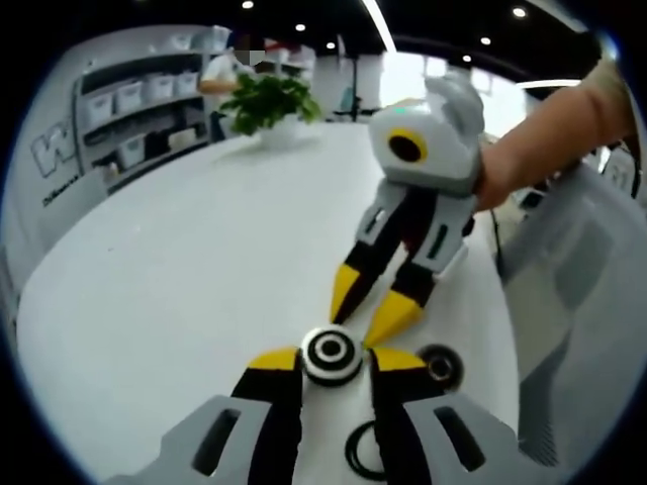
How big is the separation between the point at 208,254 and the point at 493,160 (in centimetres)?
33.0

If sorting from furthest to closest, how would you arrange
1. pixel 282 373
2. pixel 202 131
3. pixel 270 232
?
pixel 202 131 > pixel 270 232 > pixel 282 373

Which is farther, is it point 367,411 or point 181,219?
point 181,219

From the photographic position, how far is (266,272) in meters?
0.21

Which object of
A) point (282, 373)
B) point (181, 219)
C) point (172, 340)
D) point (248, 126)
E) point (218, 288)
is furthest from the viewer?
point (248, 126)

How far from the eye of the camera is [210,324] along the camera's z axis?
0.521 feet

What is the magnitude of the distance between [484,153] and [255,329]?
0.871ft

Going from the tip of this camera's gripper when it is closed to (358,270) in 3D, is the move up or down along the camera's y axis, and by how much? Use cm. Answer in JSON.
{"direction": "up", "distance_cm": 4.3}

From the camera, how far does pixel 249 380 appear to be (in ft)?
0.24

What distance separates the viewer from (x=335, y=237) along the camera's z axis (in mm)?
262

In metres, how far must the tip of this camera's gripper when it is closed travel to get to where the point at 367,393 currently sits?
0.04

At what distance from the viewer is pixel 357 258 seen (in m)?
0.16

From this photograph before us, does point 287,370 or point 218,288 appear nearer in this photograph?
point 287,370

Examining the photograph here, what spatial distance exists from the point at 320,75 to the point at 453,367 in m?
5.38

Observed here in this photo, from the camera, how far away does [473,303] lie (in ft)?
0.58

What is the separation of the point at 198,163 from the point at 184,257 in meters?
0.62

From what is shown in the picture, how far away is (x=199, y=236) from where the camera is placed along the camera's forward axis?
0.27 meters

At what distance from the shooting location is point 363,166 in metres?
0.51

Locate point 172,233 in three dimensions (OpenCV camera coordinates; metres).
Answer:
(-0.251, -0.024, 0.272)

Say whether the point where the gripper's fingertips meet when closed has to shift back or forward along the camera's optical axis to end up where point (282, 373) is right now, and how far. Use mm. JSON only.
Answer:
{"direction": "back", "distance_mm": 33}

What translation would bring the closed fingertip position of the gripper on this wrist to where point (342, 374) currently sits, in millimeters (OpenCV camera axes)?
(3, 19, 1)

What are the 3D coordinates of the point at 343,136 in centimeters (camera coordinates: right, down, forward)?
(5.5, -52.5, 91.2)

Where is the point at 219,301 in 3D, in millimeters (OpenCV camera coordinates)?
(-106, 50, 180)

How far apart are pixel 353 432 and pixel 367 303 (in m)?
0.11

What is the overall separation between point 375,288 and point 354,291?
0.05 metres

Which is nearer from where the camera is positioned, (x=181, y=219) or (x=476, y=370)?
(x=476, y=370)

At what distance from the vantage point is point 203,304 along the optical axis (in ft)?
0.57
